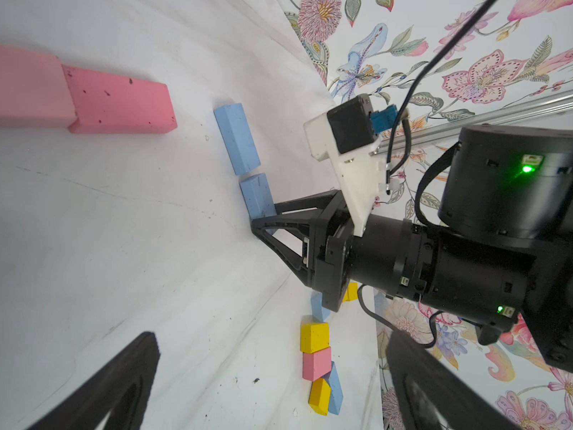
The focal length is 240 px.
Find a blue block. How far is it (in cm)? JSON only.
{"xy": [230, 117], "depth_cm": 22.3}
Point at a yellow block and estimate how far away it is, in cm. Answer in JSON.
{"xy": [314, 332], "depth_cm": 30.9}
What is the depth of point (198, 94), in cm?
21.2
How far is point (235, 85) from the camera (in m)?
0.258
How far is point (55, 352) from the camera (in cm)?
11.5
